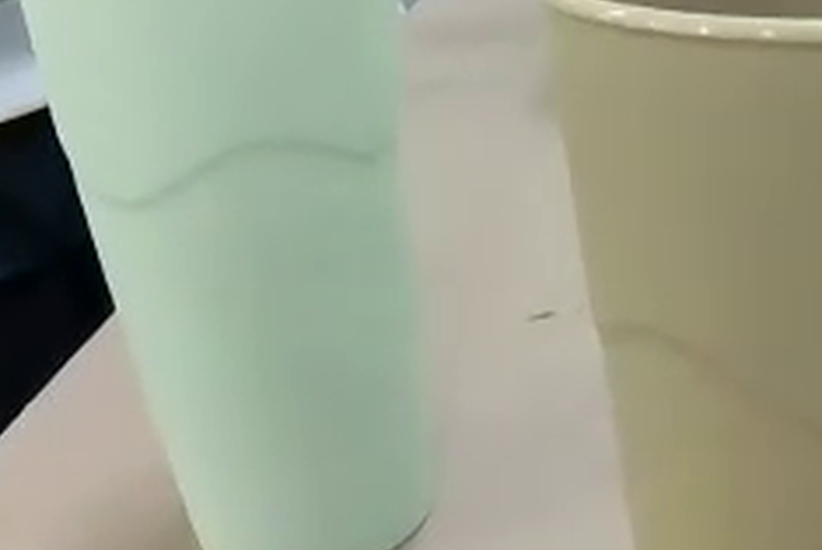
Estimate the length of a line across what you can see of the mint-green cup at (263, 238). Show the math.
Real size ≈ 7.2 cm
Edge pixels: (107, 270), (405, 210)
Size in pixels = √((405 − 107)² + (270 − 210)²) = 304 px
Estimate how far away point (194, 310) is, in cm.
28.0
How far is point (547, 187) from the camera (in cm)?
55.5
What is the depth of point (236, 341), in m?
0.285
